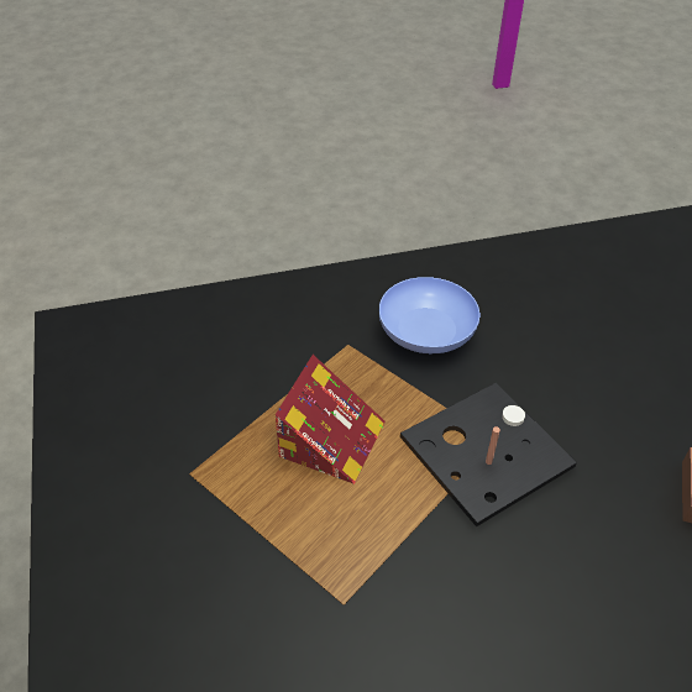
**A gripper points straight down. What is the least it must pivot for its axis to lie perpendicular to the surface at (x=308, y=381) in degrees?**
40°

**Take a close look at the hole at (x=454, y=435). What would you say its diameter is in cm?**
3.1 centimeters

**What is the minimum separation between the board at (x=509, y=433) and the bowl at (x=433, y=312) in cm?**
7.3 centimeters

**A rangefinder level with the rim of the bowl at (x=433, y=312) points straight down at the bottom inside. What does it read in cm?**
3.6 centimeters

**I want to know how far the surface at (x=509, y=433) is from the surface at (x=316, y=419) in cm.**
26.0 centimeters

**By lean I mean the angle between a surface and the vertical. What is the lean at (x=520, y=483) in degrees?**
90°

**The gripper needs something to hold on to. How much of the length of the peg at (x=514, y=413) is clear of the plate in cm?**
0.8 centimeters

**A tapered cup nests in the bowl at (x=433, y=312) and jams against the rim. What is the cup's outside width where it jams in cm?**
14.6 centimeters

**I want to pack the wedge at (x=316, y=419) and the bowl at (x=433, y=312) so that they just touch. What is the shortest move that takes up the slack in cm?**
11.7 centimeters

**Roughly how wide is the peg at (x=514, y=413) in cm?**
3.0 centimeters

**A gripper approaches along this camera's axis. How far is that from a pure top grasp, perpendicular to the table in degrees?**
44°

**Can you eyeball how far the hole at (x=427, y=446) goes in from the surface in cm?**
0.3 centimeters

